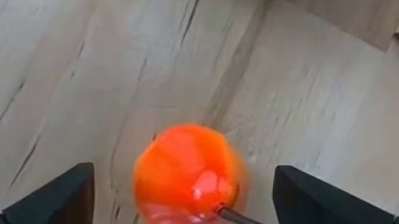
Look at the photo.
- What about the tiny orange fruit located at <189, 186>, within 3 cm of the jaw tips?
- Yes.
